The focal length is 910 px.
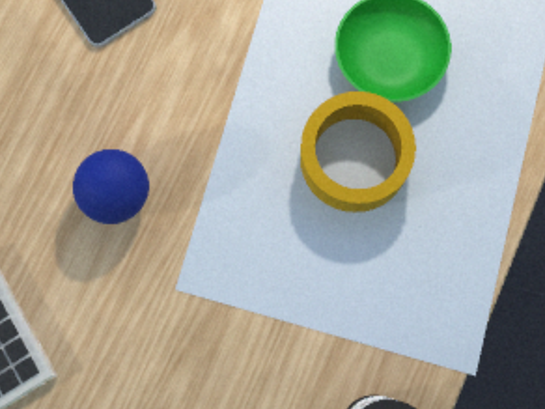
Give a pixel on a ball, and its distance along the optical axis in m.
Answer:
(111, 185), 0.777 m

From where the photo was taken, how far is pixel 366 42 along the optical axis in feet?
2.82

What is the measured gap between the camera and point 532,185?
838 millimetres

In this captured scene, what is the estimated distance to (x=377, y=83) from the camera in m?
0.85

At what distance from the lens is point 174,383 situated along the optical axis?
813 mm

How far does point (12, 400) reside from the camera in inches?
31.46

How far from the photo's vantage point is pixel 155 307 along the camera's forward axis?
2.705 feet
